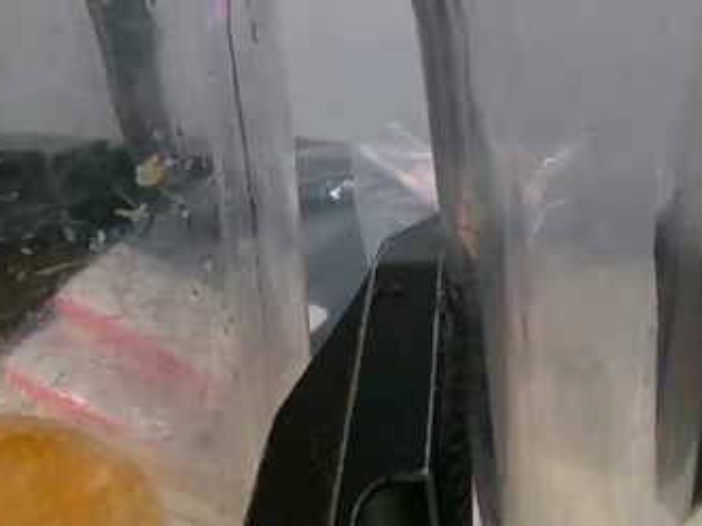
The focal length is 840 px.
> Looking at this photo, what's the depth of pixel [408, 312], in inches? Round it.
3
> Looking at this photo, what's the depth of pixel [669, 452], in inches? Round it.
3
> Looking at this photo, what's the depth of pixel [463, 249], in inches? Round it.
3
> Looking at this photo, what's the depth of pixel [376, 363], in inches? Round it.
3
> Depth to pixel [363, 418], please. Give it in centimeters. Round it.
6
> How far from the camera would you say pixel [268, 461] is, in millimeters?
65
